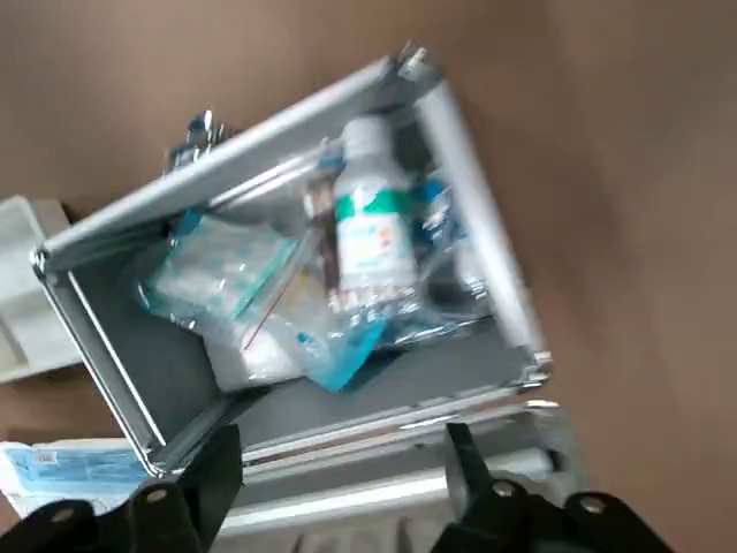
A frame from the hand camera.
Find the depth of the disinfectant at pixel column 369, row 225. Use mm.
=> Approximately 246 mm.
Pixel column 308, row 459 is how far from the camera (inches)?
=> The camera is 9.5 in from pixel column 308, row 459.
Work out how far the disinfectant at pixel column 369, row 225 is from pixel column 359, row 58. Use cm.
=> Best guess: 12.8 cm.
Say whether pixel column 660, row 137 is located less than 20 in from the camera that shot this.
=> Yes
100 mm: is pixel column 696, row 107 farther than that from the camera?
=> Yes
